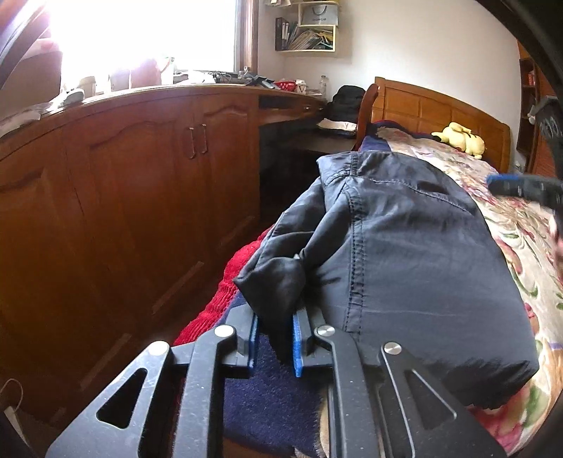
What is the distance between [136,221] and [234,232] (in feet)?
1.535

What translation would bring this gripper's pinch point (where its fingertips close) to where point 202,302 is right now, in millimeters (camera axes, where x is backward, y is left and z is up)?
(-611, 273, -198)

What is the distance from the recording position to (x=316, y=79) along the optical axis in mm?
1605

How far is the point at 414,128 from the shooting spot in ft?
4.549

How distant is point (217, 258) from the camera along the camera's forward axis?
2.760 feet

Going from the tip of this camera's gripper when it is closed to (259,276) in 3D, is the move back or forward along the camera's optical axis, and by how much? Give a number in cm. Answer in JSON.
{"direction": "back", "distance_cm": 3.3}

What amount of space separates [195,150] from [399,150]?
914 millimetres

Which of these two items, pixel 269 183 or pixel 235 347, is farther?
pixel 269 183

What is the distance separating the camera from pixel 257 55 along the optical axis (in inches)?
48.37

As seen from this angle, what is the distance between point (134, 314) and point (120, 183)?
37.3cm

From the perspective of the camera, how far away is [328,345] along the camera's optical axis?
70 millimetres

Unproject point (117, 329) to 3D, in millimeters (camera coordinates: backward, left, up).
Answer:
(-460, 452, -257)

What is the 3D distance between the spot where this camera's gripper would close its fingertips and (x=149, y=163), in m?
0.509

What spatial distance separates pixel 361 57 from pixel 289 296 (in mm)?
2165

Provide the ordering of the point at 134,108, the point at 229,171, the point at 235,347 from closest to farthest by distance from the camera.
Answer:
1. the point at 235,347
2. the point at 134,108
3. the point at 229,171

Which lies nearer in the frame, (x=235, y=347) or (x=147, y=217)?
(x=235, y=347)

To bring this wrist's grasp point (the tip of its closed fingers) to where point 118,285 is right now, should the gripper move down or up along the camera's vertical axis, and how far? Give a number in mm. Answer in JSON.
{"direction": "down", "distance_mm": 88}

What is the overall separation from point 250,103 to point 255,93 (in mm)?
63

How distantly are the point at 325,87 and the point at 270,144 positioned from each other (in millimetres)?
1065

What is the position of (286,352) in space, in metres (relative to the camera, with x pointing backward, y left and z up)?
(-0.097, -0.005, -0.056)

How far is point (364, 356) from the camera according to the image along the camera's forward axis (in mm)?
66

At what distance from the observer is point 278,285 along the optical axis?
0.098m

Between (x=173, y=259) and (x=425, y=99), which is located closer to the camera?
(x=173, y=259)

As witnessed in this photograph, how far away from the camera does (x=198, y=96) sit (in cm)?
51.2

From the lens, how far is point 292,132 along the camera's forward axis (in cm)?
135.7

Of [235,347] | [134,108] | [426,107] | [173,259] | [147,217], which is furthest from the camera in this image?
[426,107]

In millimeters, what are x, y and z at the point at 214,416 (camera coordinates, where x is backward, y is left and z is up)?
(-42, 17, -47)
